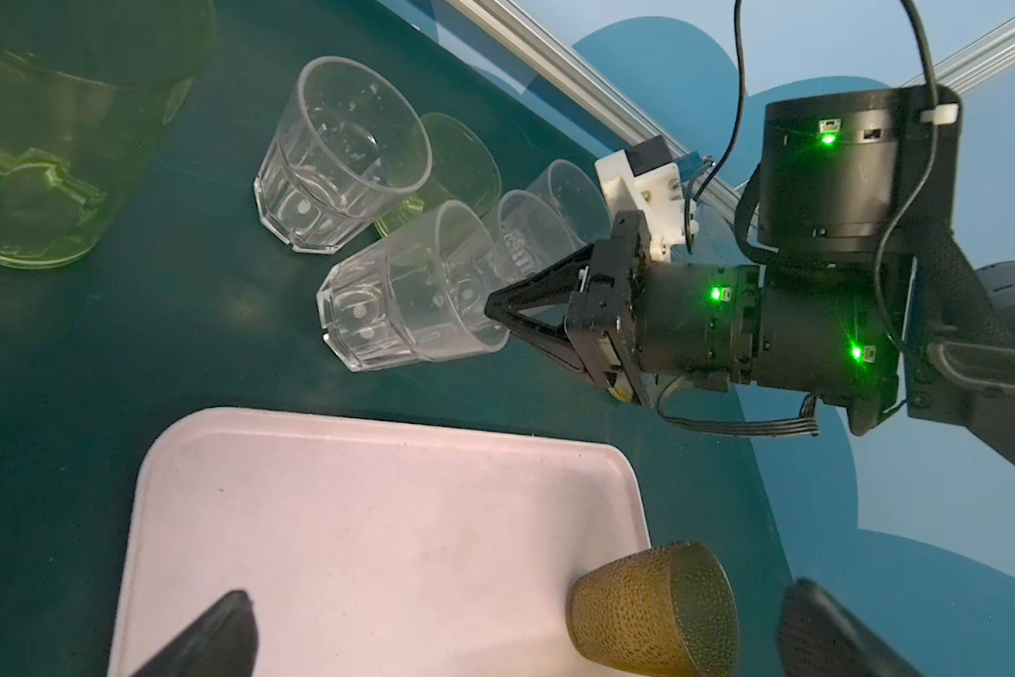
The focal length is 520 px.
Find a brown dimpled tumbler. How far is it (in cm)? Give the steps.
Location: (653, 615)
Endpoints: (568, 613), (736, 613)
Span in pixels = 736 − 568 = 168 px
Physical span ≈ 11.0 cm
Depth = focal length × physical span / span in pixels = 520 × 11.0 / 168 = 34.0 cm
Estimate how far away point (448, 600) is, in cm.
31.2
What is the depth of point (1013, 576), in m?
0.54
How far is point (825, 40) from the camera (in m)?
0.64
